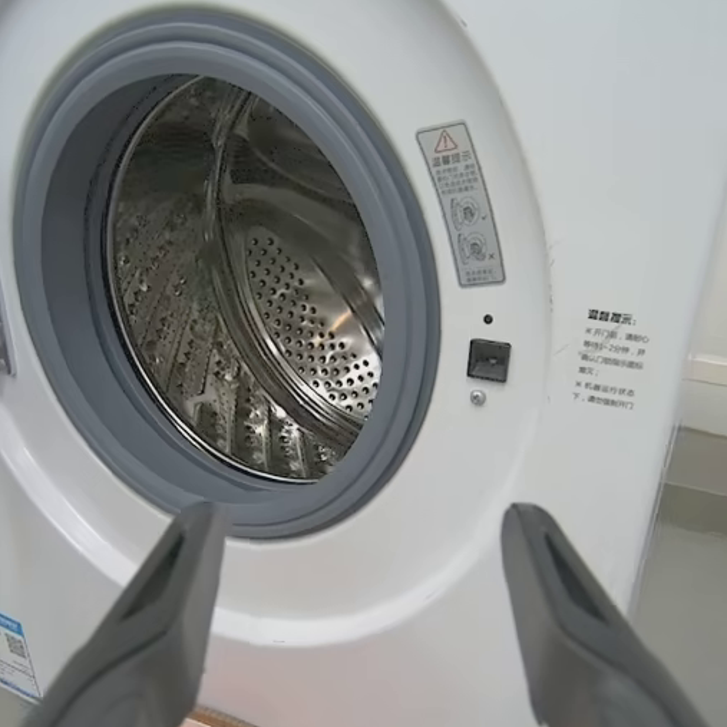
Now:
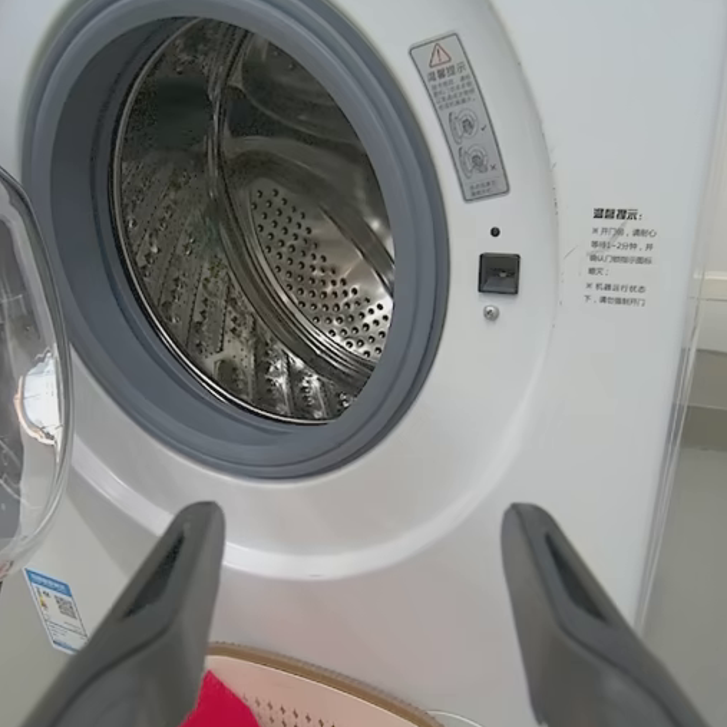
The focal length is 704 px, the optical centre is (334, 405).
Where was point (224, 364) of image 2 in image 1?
[203, 408]
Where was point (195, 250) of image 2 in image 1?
[185, 291]
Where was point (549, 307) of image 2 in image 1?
[537, 400]
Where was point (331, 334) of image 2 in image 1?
[315, 386]
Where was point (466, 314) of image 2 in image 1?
[453, 396]
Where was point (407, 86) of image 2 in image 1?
[411, 168]
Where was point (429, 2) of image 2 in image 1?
[439, 89]
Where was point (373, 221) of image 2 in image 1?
[365, 279]
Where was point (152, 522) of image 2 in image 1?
[123, 572]
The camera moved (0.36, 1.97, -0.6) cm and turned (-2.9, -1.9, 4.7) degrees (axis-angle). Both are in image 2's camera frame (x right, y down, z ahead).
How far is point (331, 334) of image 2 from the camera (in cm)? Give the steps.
Match in image 1: (315, 386)
Lens distortion: small
Without the rotation = (315, 386) rotated by (2.9, 1.9, -4.7) degrees = (335, 351)
Parallax in y = 351 - 334 = 17 px
Pixels from centre = 351 - 405 = -54 px
Depth = (focal length * move down - pixels from centre * move ahead) / parallax = (704 * 1.97 - (-54) * (-0.6)) / 17 = (1386.88 - 32.4) / 17 = 1354.48 / 17 = 79.7 cm
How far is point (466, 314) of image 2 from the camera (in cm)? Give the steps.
Match in image 1: (453, 396)
Lens distortion: small
Without the rotation = (453, 396) rotated by (2.9, 1.9, -4.7) degrees = (475, 349)
Parallax in y = 349 - 314 = 35 px
Pixels from centre = 349 - 405 = -56 px
Depth = (focal length * move down - pixels from centre * move ahead) / parallax = (704 * 1.97 - (-56) * (-0.6)) / 35 = (1386.88 - 33.6) / 35 = 1353.28 / 35 = 38.7 cm
